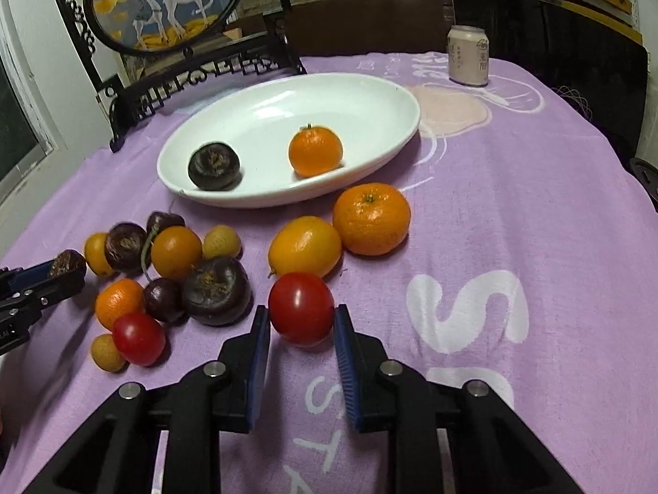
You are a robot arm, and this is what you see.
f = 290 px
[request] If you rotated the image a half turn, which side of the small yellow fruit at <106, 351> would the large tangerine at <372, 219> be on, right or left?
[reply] Left
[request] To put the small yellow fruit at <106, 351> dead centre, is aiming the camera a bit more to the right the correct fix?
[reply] No
